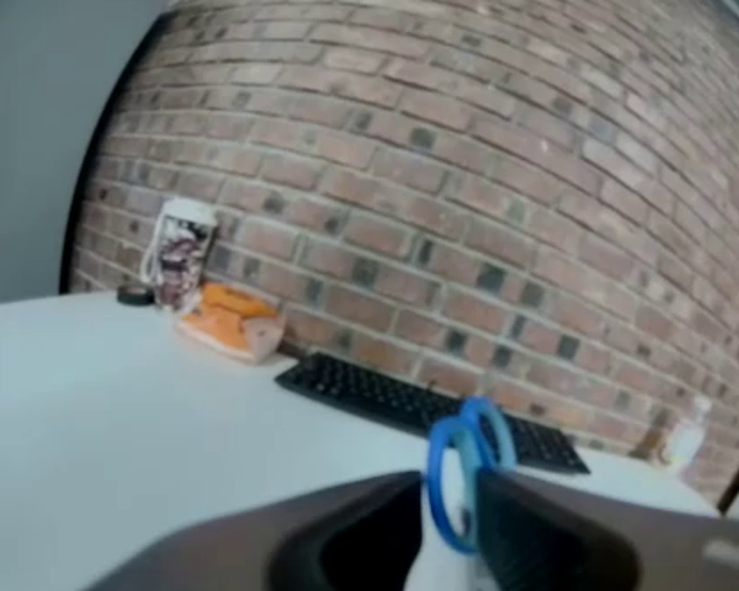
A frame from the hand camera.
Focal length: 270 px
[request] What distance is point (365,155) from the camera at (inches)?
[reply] 16.7 inches
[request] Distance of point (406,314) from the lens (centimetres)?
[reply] 41.7 centimetres
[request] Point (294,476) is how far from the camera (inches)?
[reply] 7.8 inches
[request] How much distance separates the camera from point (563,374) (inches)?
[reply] 14.4 inches
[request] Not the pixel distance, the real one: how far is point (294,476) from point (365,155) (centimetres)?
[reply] 43.6 centimetres
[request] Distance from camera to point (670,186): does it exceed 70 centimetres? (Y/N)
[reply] N
